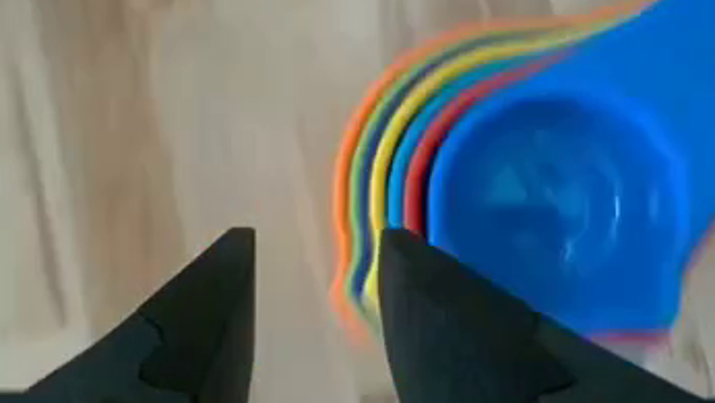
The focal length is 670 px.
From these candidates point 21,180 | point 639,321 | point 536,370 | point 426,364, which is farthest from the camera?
point 21,180

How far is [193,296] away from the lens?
0.256 ft

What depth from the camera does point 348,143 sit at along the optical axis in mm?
218

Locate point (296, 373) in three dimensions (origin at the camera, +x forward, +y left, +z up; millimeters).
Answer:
(221, 21, -55)

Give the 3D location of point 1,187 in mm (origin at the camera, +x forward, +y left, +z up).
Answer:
(215, 122, 4)

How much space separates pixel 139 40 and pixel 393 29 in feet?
0.278

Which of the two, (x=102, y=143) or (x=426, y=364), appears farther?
(x=102, y=143)

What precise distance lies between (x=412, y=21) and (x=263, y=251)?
8.9 centimetres

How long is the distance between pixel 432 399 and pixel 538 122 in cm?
8.5

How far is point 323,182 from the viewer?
0.719ft

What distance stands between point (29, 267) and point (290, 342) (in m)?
0.092

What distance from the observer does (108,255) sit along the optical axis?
0.713 ft

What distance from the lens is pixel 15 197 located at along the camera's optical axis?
8.48 inches

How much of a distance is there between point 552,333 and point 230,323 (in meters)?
0.034

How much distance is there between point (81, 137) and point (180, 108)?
0.036 m

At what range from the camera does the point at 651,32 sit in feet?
0.509

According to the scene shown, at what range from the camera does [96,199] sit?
21.7 cm

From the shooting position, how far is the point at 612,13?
22.0 cm

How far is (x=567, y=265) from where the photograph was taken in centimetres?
15.4

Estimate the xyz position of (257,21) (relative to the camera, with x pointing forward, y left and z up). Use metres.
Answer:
(0.216, 0.033, 0.060)

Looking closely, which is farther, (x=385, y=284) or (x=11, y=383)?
(x=11, y=383)

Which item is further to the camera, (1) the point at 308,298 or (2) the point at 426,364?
(1) the point at 308,298

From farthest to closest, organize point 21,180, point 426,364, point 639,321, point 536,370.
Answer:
1. point 21,180
2. point 639,321
3. point 426,364
4. point 536,370
